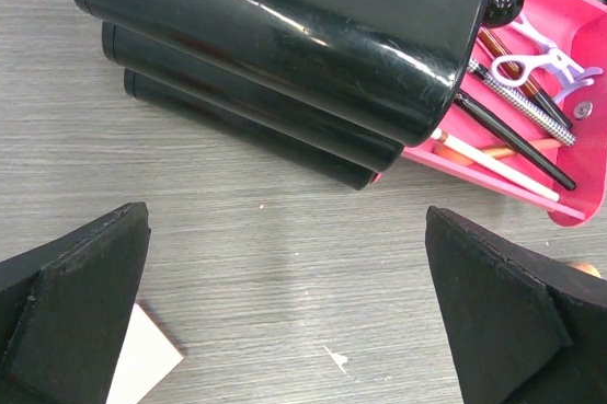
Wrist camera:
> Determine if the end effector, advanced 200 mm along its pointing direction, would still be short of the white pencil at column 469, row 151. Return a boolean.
False
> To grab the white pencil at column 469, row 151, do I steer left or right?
Right.
